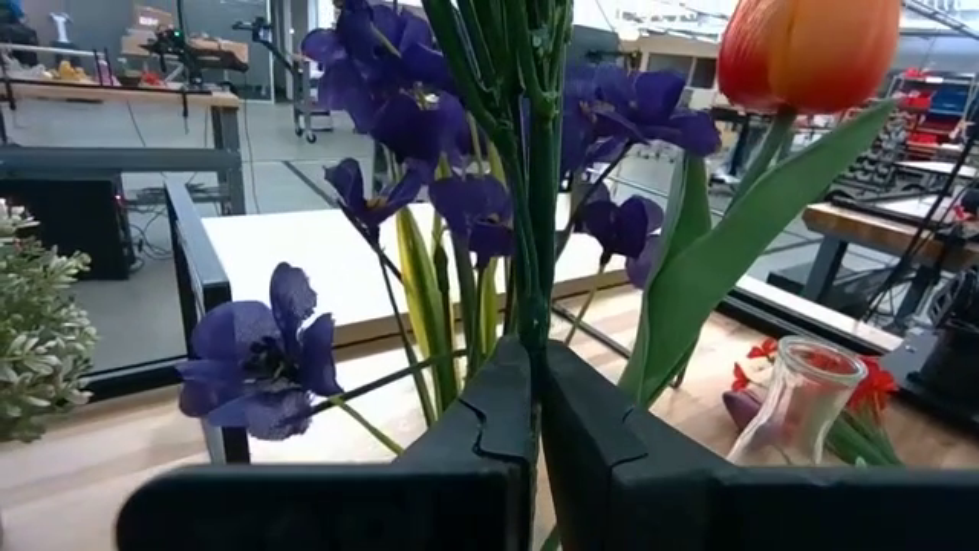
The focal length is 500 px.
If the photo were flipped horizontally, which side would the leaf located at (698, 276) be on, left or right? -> Left.
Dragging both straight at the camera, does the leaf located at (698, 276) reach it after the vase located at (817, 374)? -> No.
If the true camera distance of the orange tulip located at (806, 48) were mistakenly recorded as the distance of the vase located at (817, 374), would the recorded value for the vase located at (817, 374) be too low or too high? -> Too low.
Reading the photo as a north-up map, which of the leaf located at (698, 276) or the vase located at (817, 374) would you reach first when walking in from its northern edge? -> The leaf.
